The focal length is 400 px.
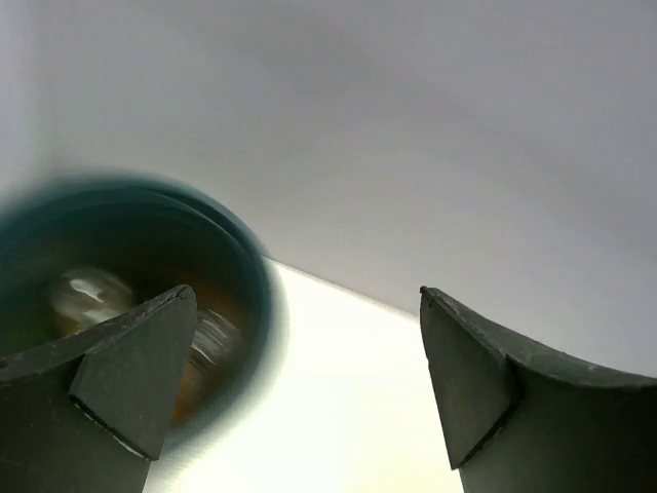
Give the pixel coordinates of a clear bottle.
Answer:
(87, 293)

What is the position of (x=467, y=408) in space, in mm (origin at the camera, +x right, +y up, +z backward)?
(37, -39, -100)

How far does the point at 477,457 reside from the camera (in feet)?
0.306

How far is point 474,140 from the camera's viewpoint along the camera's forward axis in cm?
44.3

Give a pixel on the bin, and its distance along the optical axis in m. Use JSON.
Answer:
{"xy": [247, 262], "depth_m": 0.345}

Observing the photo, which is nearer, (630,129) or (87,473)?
(87,473)

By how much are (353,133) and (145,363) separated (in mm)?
395

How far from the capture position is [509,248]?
56.9cm

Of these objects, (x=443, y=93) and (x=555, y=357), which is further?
(x=443, y=93)

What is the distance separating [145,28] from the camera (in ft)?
1.292

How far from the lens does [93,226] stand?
0.367 meters

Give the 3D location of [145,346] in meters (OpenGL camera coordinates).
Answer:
(-0.047, -0.026, -0.108)

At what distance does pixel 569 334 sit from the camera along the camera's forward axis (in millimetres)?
719

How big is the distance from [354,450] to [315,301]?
222 millimetres

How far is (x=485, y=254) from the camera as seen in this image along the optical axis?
23.05 inches

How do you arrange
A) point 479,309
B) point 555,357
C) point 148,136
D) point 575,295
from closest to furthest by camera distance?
point 555,357 < point 148,136 < point 575,295 < point 479,309

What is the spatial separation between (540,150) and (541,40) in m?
0.123

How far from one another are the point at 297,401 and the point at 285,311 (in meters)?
0.132

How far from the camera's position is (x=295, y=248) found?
63.2cm
